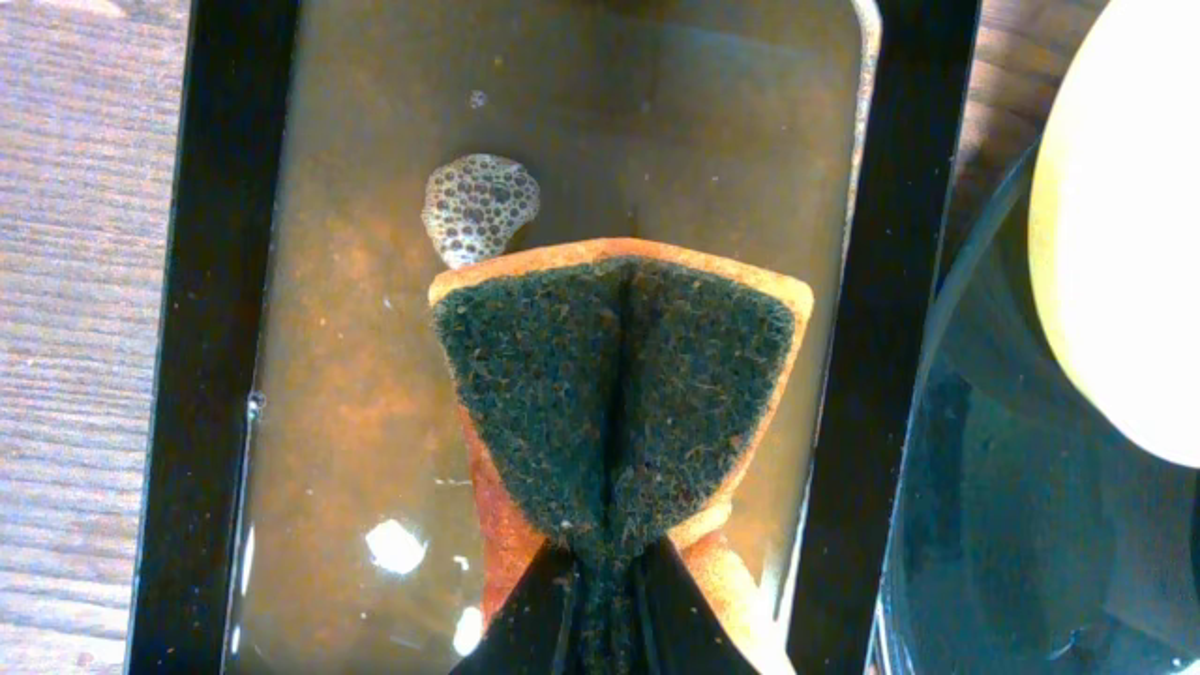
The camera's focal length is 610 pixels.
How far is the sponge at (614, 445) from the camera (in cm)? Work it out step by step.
Actual span ~ 4.1 cm
Edges: (456, 384), (731, 490)
Span in pixels = sqrt((731 - 456)**2 + (490 - 384)**2) = 295 px
Depth = focal length * actual span / span in pixels = 610 * 4.1 / 295 = 8.5 cm
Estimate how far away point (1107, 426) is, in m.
0.217
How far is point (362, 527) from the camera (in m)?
0.182
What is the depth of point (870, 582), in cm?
17.1
